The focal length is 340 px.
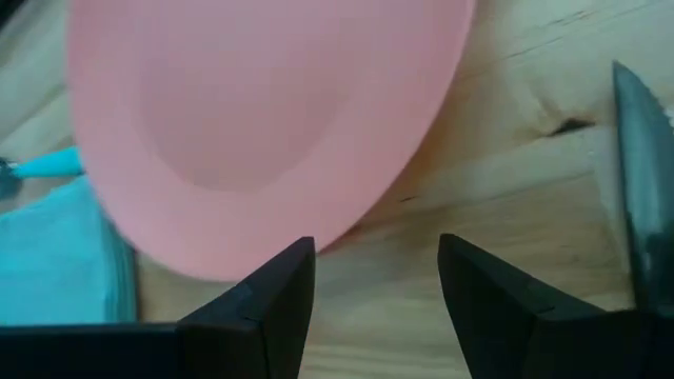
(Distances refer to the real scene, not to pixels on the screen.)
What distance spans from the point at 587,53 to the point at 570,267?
0.069 meters

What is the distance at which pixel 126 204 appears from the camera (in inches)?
8.70

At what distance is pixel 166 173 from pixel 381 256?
0.138m

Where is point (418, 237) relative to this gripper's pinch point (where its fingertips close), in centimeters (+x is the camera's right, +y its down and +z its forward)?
(1.9, 0.0, 2.5)

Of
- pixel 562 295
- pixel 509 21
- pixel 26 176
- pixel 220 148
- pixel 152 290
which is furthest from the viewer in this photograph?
pixel 26 176

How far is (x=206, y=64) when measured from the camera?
0.183 meters

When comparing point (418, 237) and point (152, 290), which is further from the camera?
point (152, 290)

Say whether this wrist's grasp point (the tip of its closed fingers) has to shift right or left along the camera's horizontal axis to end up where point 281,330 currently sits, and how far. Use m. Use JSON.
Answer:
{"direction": "left", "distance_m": 0.023}

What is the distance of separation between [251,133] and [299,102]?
1.24 inches

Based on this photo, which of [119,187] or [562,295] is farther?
[119,187]

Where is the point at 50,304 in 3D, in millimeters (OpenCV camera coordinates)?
(-235, 92, 271)

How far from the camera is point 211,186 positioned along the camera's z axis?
0.184 metres

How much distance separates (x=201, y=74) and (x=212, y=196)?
0.067 meters

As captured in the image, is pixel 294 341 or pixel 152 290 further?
pixel 152 290

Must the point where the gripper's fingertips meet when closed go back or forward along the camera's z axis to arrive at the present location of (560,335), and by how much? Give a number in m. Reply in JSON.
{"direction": "back", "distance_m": 0.055}

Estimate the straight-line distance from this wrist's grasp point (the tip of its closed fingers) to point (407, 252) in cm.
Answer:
3.3

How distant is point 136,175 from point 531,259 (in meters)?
0.222

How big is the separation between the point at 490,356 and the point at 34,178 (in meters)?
0.361

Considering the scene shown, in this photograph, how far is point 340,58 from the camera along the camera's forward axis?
0.146 m

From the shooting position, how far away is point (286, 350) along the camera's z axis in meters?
0.072

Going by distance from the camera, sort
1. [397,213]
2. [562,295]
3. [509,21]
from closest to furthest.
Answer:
1. [562,295]
2. [509,21]
3. [397,213]

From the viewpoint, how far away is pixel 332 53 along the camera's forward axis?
14.8 centimetres

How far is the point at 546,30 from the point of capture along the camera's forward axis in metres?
0.111

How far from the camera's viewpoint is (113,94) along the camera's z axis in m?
0.226

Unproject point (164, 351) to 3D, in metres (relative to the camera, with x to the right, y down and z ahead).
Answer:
(-0.018, 0.017, 0.035)

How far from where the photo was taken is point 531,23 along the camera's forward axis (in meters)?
0.113

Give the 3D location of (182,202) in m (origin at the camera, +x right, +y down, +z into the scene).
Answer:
(-0.092, 0.008, 0.195)
